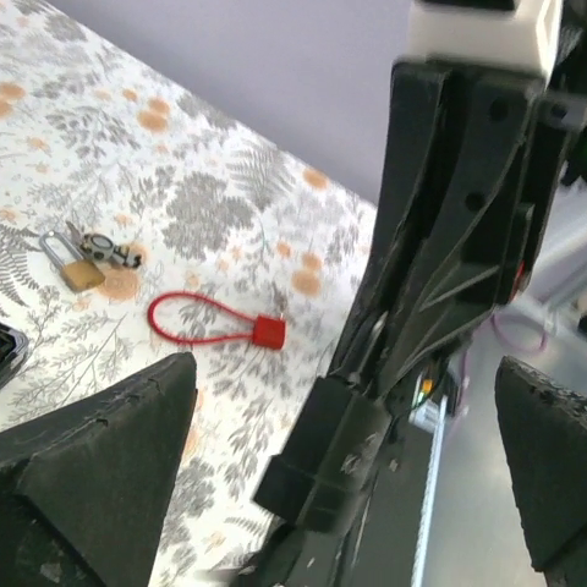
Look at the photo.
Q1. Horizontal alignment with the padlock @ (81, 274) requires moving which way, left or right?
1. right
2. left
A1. 2. left

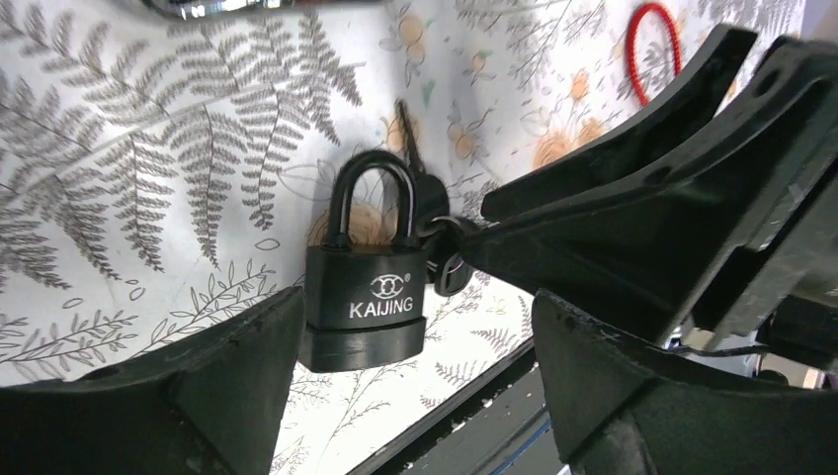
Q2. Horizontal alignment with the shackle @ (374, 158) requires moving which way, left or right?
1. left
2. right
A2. 1. left

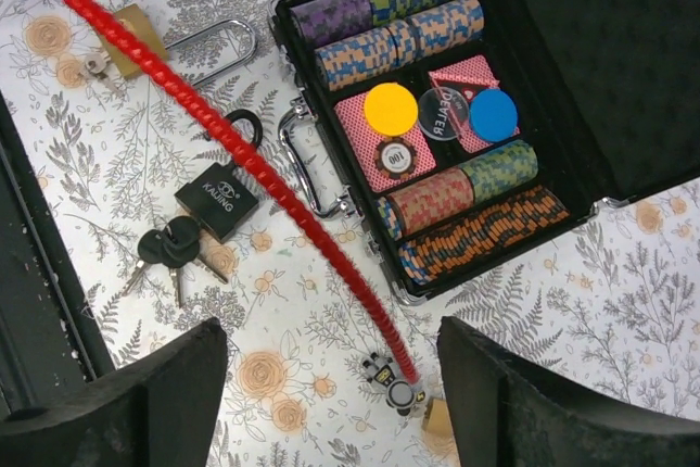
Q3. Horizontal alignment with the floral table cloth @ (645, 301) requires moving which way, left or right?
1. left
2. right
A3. 2. right

